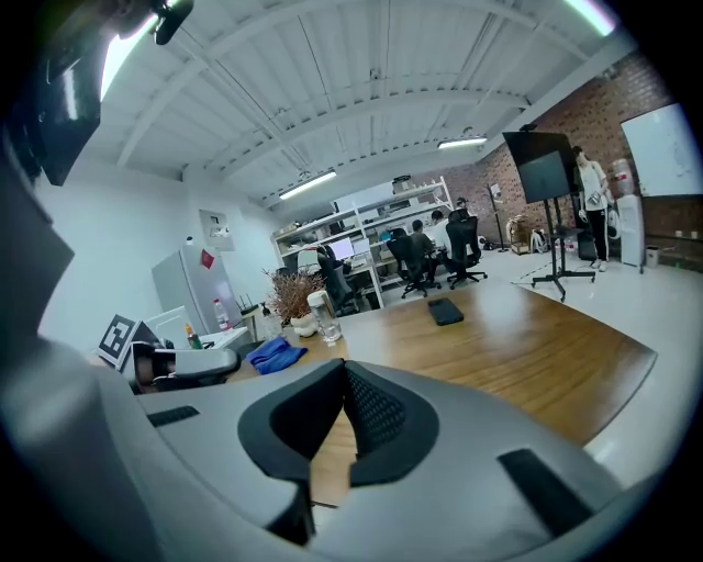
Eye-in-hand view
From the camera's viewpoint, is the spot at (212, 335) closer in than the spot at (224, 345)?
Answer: Nope.
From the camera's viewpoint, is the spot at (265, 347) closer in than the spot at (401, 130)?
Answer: Yep.
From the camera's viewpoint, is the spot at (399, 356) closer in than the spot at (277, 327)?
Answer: Yep.
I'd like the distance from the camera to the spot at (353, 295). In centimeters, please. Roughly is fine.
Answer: 218
